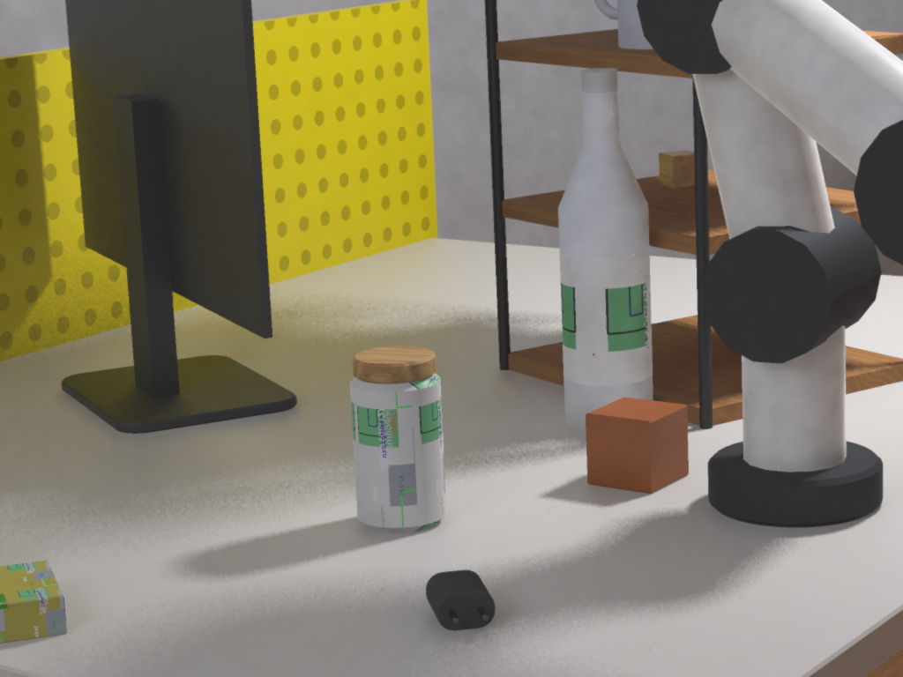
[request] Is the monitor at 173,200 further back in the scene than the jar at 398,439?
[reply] Yes
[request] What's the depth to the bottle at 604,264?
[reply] I'd say 1.85 m.
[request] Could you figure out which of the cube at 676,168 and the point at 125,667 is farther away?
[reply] The more distant is the cube at 676,168.
